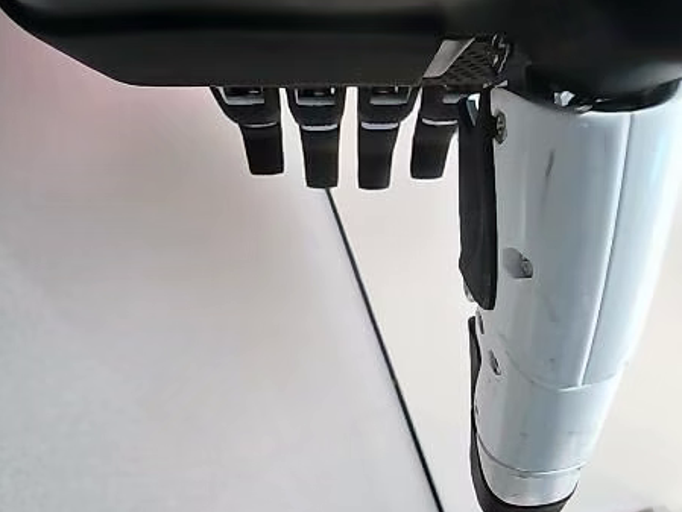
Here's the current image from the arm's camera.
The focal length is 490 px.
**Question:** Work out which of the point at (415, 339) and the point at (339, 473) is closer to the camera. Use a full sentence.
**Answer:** Measured from the camera, the closer of the point at (415, 339) and the point at (339, 473) is the point at (339, 473).

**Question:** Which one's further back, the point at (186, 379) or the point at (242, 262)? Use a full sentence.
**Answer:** In this photo, of the point at (186, 379) and the point at (242, 262), the more distant one is the point at (242, 262).

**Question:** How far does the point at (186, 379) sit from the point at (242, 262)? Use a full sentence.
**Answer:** Between the point at (242, 262) and the point at (186, 379), the distance is 353 mm.

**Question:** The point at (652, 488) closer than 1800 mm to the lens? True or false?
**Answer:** true

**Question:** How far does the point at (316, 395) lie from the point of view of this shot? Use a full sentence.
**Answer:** The distance between the lens and the point at (316, 395) is 1222 mm.

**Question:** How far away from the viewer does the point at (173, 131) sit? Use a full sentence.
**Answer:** The camera sees the point at (173, 131) at a depth of 1126 mm.

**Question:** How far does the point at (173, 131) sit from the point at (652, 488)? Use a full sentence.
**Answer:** The straight-line distance between the point at (652, 488) and the point at (173, 131) is 1425 mm.

